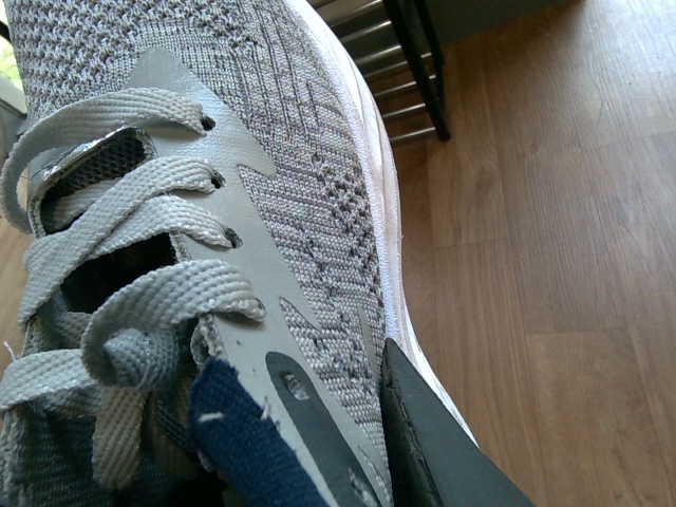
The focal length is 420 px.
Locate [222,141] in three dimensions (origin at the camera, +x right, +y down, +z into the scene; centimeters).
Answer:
(-2.3, -2.4, 8.5)

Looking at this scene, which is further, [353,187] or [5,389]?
[353,187]

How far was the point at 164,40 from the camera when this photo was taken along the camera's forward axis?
0.099 meters

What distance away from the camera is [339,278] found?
0.085 m

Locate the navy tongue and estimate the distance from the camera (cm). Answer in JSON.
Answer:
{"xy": [244, 433], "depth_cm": 5.6}

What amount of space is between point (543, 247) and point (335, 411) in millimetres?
552

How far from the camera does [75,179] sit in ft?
0.290

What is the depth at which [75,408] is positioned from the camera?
0.239ft

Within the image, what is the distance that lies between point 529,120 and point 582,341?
0.327 metres

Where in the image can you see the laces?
(138, 306)

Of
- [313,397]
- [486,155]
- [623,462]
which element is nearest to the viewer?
[313,397]

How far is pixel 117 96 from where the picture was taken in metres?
0.083

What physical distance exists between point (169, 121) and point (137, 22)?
39 millimetres

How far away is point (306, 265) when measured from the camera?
0.081m

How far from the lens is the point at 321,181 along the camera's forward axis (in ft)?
0.310

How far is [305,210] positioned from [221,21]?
54mm

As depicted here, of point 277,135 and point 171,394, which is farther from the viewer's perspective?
point 277,135

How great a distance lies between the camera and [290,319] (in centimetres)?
7.1

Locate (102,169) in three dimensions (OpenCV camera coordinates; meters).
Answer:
(-0.049, -0.018, 0.086)
